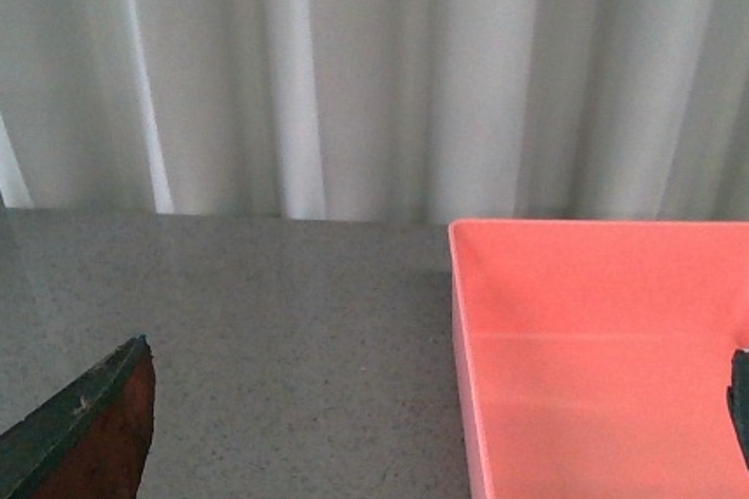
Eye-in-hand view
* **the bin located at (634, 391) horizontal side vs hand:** Right.
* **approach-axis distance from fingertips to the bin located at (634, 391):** 28.7 cm.
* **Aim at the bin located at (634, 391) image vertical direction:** Down.
